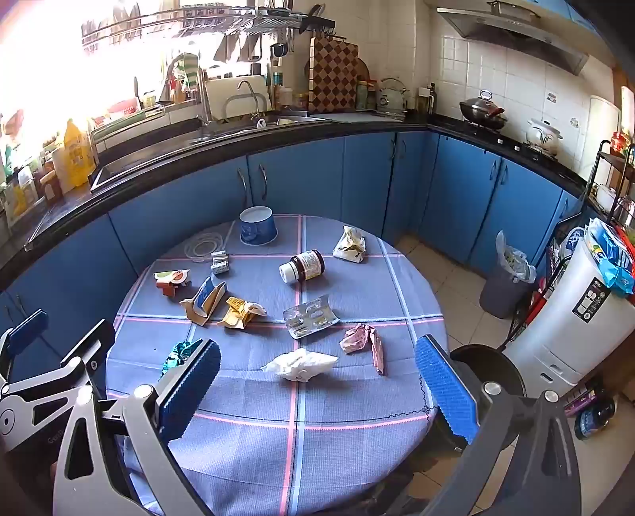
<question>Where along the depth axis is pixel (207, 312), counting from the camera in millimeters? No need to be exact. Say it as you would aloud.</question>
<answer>Three hundred fifty-three millimetres</answer>
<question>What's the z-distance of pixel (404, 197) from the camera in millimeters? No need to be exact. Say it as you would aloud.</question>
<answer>One thousand two hundred eighty-six millimetres</answer>
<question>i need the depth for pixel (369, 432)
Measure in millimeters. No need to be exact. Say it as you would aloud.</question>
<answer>Two hundred thirty-two millimetres</answer>
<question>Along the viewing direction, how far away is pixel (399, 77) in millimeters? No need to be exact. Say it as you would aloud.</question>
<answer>One thousand two hundred twelve millimetres</answer>
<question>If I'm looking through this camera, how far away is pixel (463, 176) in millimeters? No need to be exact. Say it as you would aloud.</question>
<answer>One thousand eighty-three millimetres</answer>
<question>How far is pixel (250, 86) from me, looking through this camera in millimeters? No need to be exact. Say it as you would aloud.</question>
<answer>Eight hundred four millimetres</answer>
